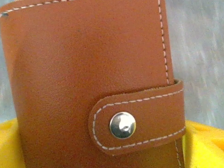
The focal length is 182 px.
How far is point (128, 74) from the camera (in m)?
0.072
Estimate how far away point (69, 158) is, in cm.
6.7
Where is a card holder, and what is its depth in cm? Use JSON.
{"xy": [89, 80], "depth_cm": 6.9}
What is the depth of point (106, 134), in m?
0.066
